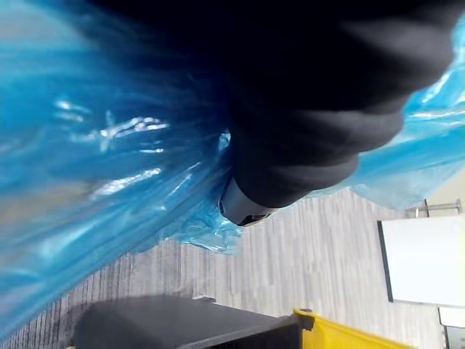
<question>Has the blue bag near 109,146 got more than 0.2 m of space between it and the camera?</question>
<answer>Nope.</answer>
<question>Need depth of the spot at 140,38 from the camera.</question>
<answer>Roughly 0.074 m.</answer>
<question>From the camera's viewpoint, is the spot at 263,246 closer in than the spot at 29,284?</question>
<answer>Nope.</answer>
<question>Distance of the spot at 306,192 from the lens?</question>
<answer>Roughly 0.084 m.</answer>
